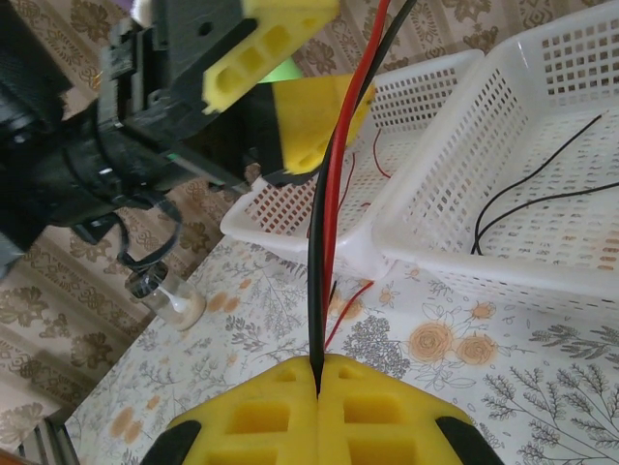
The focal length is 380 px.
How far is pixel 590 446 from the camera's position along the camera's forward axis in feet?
0.763

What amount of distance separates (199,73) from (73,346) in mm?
703

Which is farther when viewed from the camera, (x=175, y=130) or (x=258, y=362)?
(x=258, y=362)

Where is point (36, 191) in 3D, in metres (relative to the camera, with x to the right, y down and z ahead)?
(-0.145, -0.021, 0.196)

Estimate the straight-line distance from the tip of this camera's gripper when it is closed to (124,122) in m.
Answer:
0.120

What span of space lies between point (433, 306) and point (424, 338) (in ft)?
0.118

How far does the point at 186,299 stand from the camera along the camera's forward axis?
58.1 centimetres

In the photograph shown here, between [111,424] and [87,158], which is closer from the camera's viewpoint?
[87,158]

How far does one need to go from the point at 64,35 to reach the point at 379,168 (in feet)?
1.878

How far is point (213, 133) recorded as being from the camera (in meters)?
0.180

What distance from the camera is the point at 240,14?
0.407 ft

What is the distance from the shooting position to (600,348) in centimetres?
26.6

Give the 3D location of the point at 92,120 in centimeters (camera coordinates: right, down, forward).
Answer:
(-10.7, -5.4, 18.2)

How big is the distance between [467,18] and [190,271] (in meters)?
0.666

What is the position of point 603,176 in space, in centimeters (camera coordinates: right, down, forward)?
(28.0, -5.3, 35.9)

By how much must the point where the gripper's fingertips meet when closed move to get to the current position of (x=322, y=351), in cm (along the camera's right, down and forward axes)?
(0.1, -0.9, -0.7)

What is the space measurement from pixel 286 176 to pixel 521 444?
0.778 feet

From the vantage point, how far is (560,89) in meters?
0.441

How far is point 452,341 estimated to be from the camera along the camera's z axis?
332mm

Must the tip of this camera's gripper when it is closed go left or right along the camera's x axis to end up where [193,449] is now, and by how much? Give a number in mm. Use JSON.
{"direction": "left", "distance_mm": 19}

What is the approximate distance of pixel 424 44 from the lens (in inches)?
22.47

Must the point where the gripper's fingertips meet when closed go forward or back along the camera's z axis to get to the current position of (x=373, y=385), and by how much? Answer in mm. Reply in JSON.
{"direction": "back", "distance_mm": 18}

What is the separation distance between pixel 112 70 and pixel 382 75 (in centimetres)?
51.0

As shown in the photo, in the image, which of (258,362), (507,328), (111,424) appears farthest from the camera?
(111,424)

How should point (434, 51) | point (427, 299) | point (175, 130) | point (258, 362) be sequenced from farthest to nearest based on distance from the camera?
point (434, 51)
point (258, 362)
point (427, 299)
point (175, 130)

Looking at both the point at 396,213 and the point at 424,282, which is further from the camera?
the point at 424,282

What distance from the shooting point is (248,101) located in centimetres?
21.9
